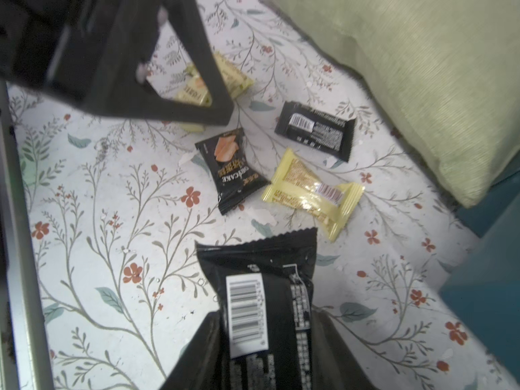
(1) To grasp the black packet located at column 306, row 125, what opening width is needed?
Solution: I'd put it at 4.1 cm.
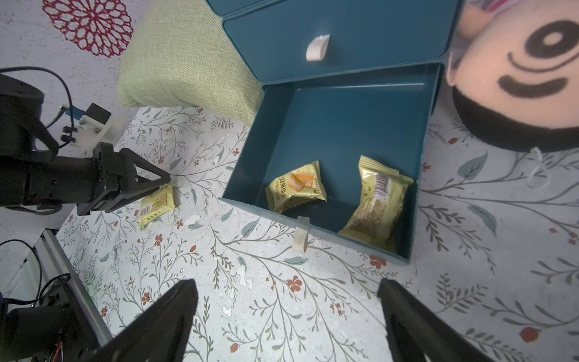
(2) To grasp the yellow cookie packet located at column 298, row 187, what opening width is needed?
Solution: I'd put it at 4.0 cm.
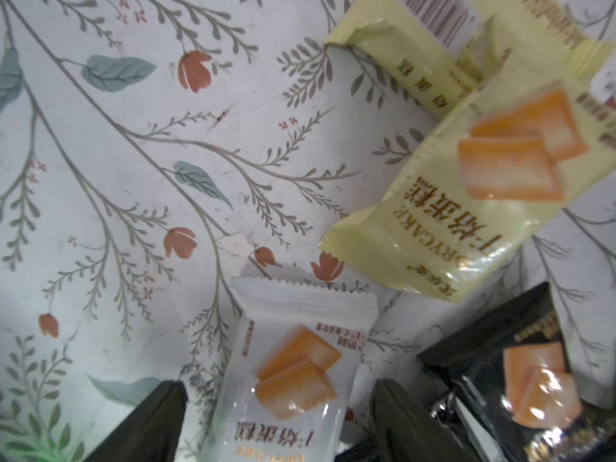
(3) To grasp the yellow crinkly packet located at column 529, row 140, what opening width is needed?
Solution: I'd put it at 3.8 cm.
